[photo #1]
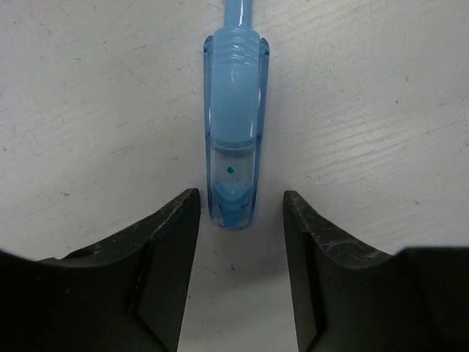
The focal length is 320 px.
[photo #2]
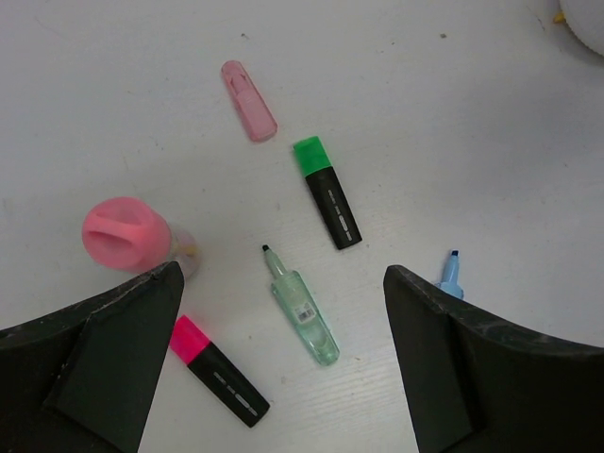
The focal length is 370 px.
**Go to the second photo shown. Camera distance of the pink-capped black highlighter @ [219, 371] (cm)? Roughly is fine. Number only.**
30

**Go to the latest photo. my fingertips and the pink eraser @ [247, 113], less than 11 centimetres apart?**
no

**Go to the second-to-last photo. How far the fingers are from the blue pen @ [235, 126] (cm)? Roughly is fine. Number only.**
4

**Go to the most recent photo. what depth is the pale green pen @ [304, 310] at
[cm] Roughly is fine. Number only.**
31

